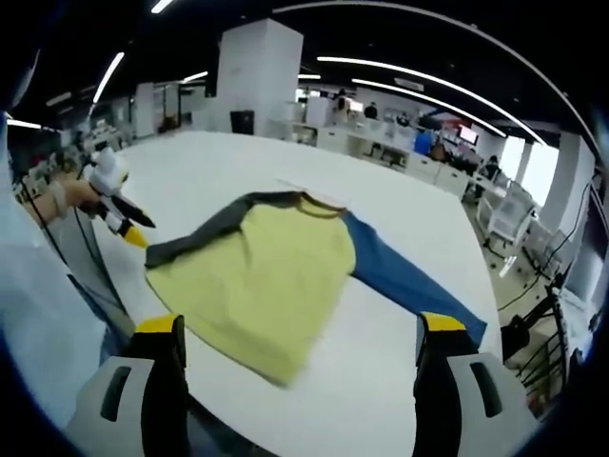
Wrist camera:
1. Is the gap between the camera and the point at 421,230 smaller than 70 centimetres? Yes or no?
Yes
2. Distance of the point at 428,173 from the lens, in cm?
About 190 centimetres
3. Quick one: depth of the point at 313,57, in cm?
About 397 centimetres
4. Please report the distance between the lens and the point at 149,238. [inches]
About 14 inches
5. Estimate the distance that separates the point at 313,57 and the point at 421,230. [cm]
About 579 centimetres
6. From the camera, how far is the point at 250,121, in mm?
About 2602 millimetres
